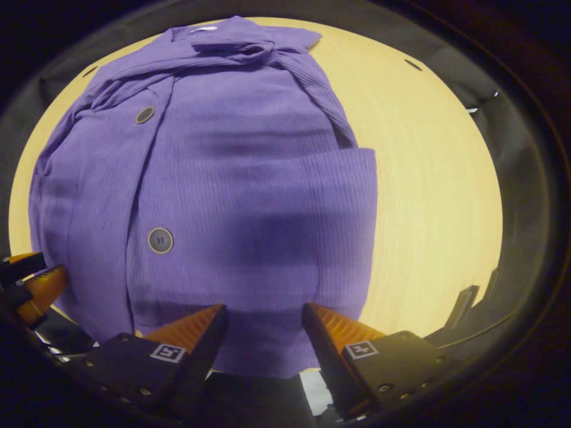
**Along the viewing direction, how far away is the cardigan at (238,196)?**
Roughly 12.8cm from the viewpoint.

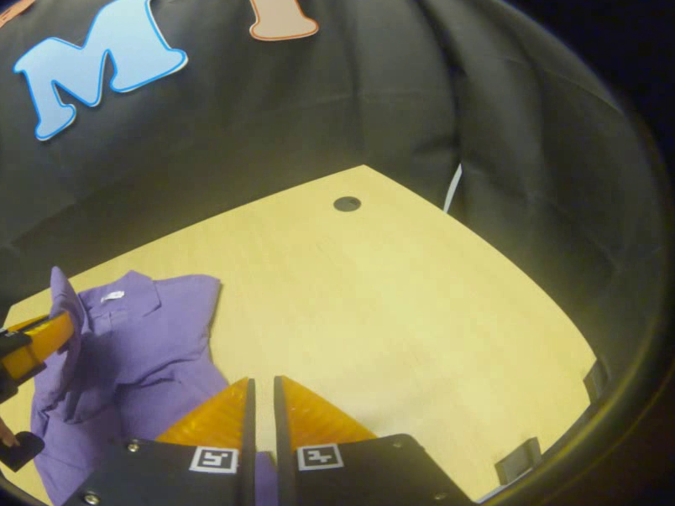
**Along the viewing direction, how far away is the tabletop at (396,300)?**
Roughly 35.8cm from the viewpoint.

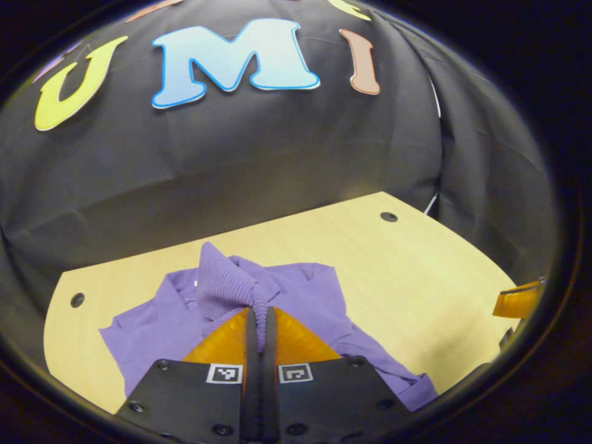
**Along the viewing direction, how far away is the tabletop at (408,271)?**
Roughly 33.8cm from the viewpoint.

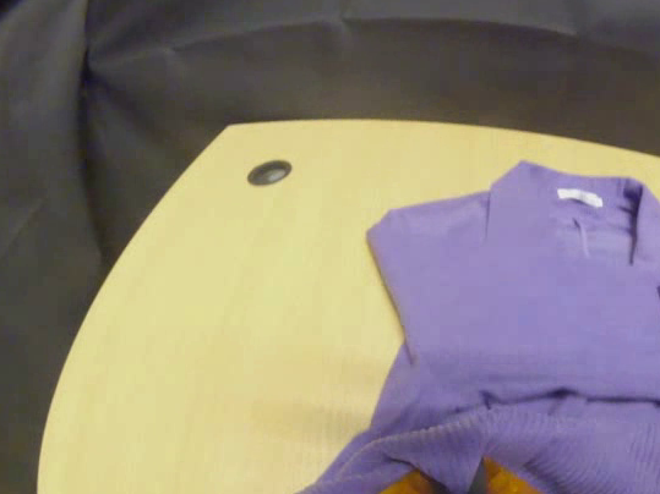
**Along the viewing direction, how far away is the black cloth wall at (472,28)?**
Roughly 46.2cm from the viewpoint.

